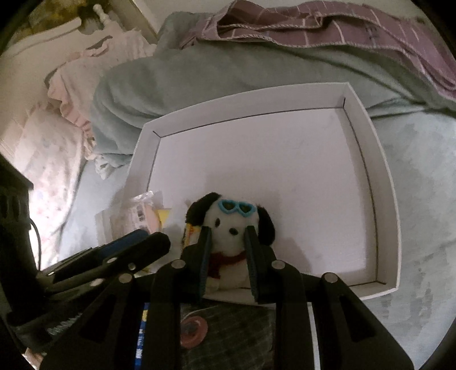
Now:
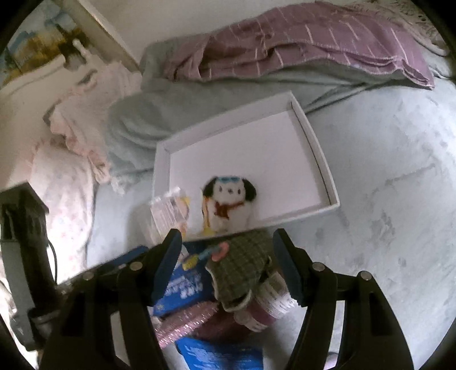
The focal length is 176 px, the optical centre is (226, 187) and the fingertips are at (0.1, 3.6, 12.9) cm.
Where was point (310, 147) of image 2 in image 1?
[366, 174]
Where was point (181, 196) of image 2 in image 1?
[154, 206]
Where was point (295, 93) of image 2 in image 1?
[354, 87]
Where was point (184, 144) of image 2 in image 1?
[181, 127]
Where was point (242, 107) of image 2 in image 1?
[273, 88]
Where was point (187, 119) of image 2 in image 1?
[190, 94]
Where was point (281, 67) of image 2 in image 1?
[342, 44]
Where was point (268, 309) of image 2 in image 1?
out of view
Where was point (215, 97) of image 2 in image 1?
[234, 67]
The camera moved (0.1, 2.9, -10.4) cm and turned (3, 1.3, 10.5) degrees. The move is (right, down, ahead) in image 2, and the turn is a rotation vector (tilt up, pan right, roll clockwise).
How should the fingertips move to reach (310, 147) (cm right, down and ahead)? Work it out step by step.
In image 1: (366, 174)
Lens distortion: too large to triangulate
Estimated depth ≈ 23.5 cm
Right of the camera ≈ 12.5 cm
Down from the camera ≈ -5.9 cm
Offset = (right, down, depth) − fingertips = (12.5, -5.9, 23.5) − (0.1, 3.6, 12.9) = (12.4, -9.5, 10.6) cm
Between the fingers? no
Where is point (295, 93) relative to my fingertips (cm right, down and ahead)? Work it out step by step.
In image 1: (354, 87)
Lens distortion: too large to triangulate
Estimated depth ≈ 24.5 cm
Right of the camera ≈ 11.5 cm
Down from the camera ≈ -15.7 cm
Offset = (right, down, depth) − fingertips = (11.5, -15.7, 24.5) − (0.1, 3.6, 12.9) = (11.4, -19.3, 11.6) cm
Between the fingers? no
